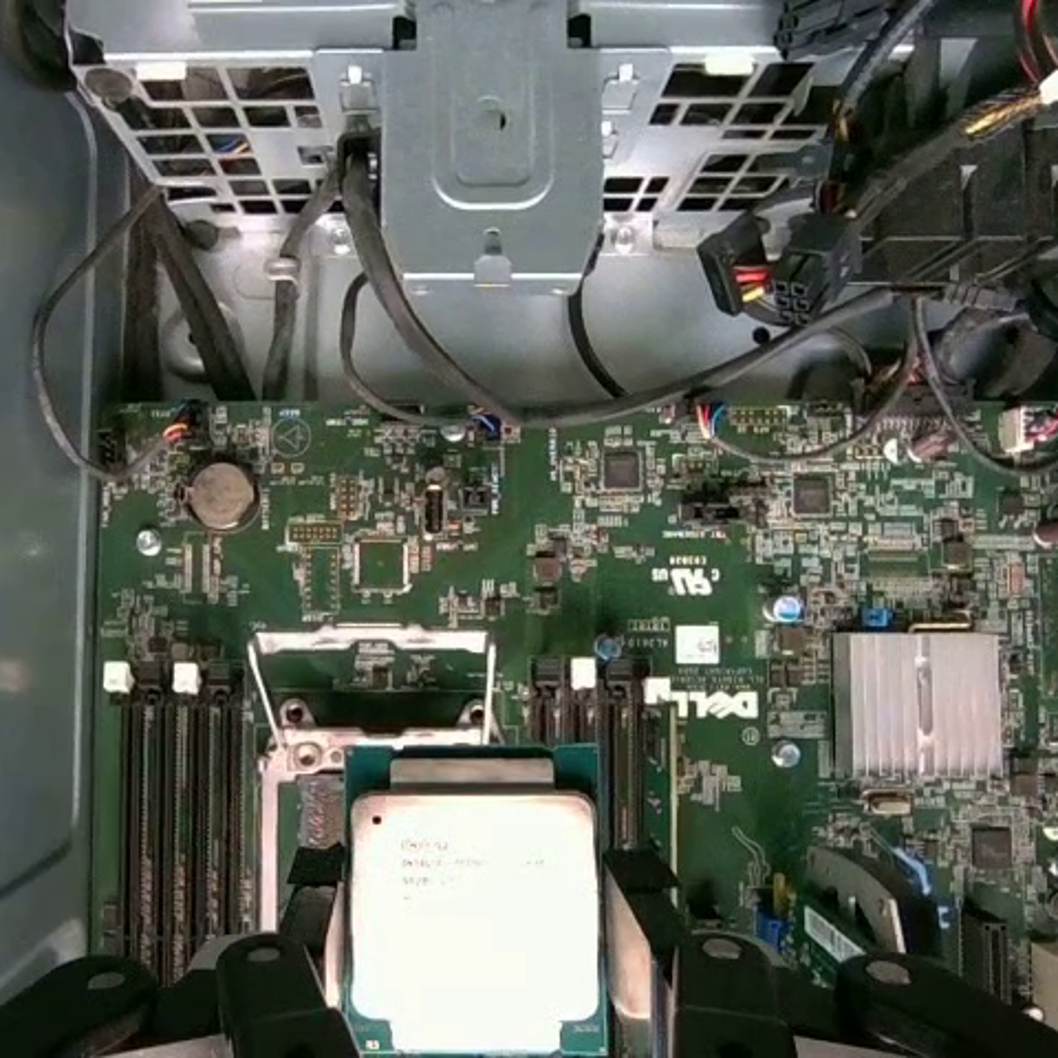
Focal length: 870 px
How much is the width of the finned heat sink, in centimeters? Reply in plain English.

Approximately 4.6cm.

Do you think the metal drive cage or the cpu cover is closer to the camera? Reply in plain English.

I'd say the metal drive cage.

